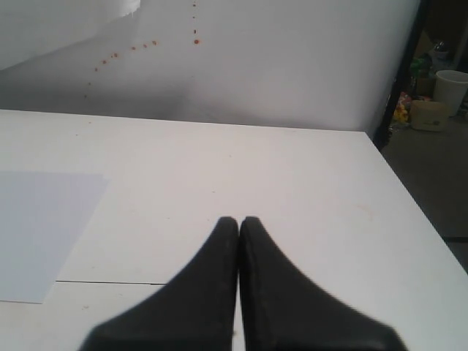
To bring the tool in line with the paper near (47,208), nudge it left.
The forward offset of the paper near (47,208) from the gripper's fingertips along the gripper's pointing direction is three hundred nine millimetres.
